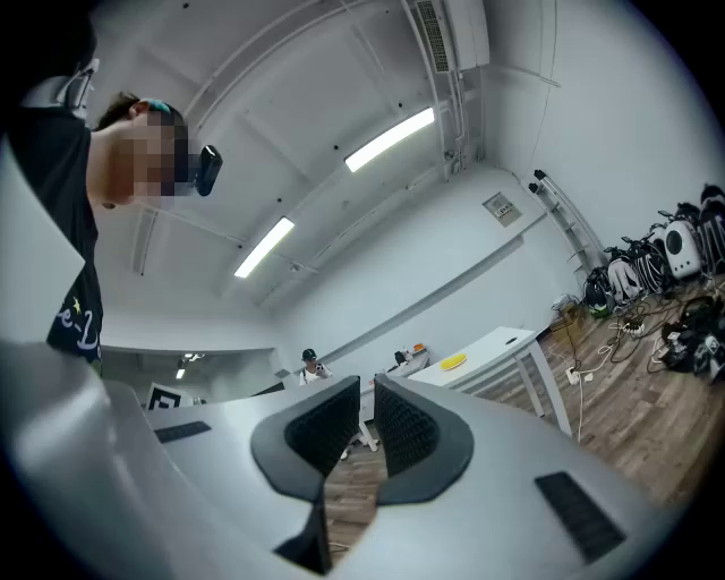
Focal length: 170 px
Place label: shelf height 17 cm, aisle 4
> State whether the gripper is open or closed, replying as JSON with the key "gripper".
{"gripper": "open"}
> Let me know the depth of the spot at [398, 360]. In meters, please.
2.4
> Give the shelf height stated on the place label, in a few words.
17 cm
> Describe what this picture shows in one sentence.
A fisheye view from a gripper shows a white-walled room with a wooden floor, a white table holding a yellow item, backpack-like gear and cables along the right wall, a person close by on the left and another in the background.
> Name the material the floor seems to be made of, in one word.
Wood
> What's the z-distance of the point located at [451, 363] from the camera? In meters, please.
0.9
